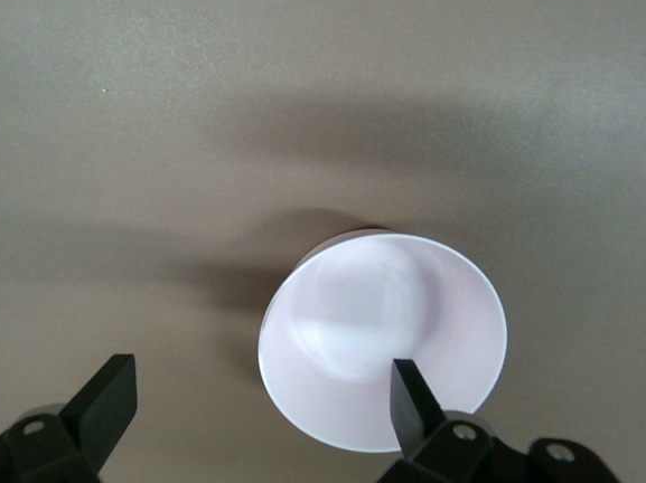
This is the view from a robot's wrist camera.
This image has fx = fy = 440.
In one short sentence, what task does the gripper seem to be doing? The gripper seems to be reaching to pick up or set down a white cup or bowl.
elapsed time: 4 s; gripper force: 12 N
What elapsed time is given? 4 s
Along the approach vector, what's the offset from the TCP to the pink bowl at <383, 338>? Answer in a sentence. The approach-axis offset between the TCP and the pink bowl at <383, 338> is 8.6 centimetres.
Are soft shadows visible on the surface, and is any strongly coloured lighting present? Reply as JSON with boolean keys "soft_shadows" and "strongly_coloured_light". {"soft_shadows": true, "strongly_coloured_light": false}
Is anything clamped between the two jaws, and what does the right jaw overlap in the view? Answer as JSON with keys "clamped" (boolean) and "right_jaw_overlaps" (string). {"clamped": false, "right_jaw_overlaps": "white round cup or bowl"}
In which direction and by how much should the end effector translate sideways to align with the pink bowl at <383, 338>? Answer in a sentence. In the left-right direction, the pink bowl at <383, 338> is displaced from the claw by 6.3 centimetres right.
